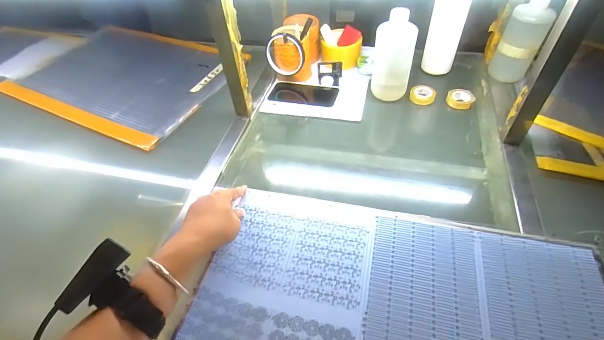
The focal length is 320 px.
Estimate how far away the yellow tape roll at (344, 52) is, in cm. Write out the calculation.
Opposite edges: (320, 48), (361, 48)
True size ≈ 9.7 cm
Size in pixels = 361 - 320 = 41 px
Depth = focal length * true size / size in pixels = 320 * 9.7 / 41 = 75.7 cm
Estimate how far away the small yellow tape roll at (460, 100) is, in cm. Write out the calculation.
Opposite edges: (445, 99), (475, 99)
True size ≈ 6.0 cm
Size in pixels = 475 - 445 = 30 px
Depth = focal length * true size / size in pixels = 320 * 6.0 / 30 = 64.0 cm
